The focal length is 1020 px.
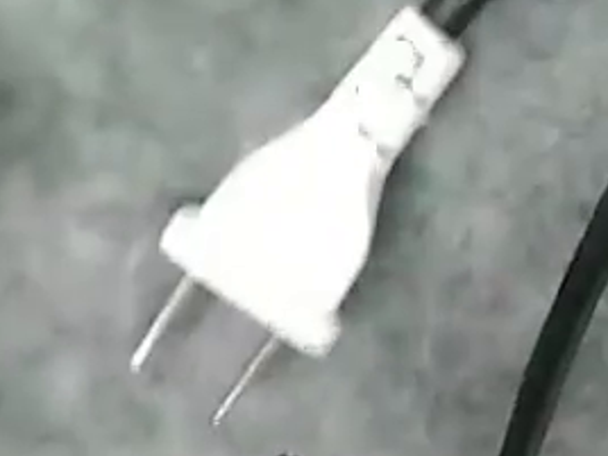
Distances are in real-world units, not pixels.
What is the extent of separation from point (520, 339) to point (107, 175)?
5.8cm

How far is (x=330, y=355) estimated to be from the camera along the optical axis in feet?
0.455

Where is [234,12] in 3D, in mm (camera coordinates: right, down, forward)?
(-8, -26, 129)

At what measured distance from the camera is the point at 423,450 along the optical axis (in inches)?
5.56

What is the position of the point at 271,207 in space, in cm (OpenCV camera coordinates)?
(-0.4, -0.2, 12.7)

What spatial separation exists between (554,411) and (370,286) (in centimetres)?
3.0

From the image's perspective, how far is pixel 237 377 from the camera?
0.459 ft

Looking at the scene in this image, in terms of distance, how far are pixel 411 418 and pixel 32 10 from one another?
7.1 centimetres

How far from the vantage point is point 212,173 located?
0.134 meters

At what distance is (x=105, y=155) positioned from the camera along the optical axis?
0.439 feet

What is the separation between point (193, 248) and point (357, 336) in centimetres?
2.5

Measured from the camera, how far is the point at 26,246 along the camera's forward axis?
13.7cm

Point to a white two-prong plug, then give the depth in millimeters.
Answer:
[307,207], 126 millimeters

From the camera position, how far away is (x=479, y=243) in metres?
0.134

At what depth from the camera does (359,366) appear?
0.139 metres
